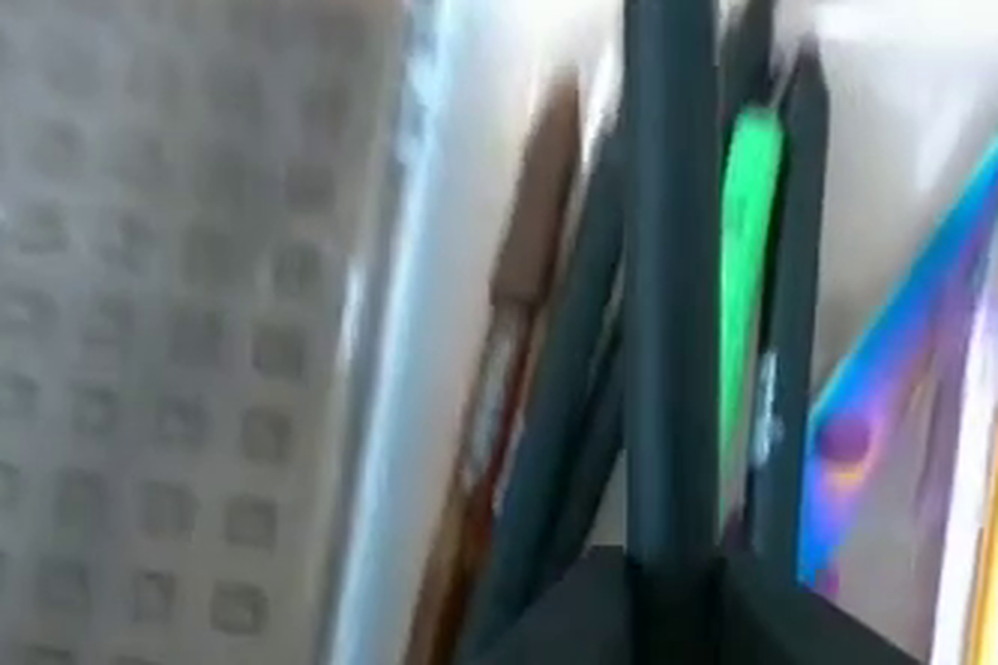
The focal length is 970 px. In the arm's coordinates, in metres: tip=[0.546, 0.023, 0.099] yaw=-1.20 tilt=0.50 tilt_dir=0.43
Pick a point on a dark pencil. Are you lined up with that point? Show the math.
Dark pencil: pixel (663, 265)
Spot straight below the gripper: (673, 592)
Error right in the picture ≈ -0.002 m
Error up in the picture ≈ 0.032 m
Picture right, in the arm's axes = (cos(yaw), sin(yaw)) = (cos(-1.20), sin(-1.20)) = (0.362, -0.932)
Picture up, in the arm's axes = (-sin(yaw), cos(yaw)) = (0.932, 0.362)
Move = error right × picture right + error up × picture up = -0.002 × (0.362, -0.932) + 0.032 × (0.932, 0.362) = (0.029, 0.013) m
Goal = tip + move = (0.546, 0.023) + (0.029, 0.013) = (0.575, 0.036) m
Distance to move = √(0.029² + 0.013²) = 0.032 m
Lined up (within 0.02 m)? 0.032 ≥ 0.02, so no
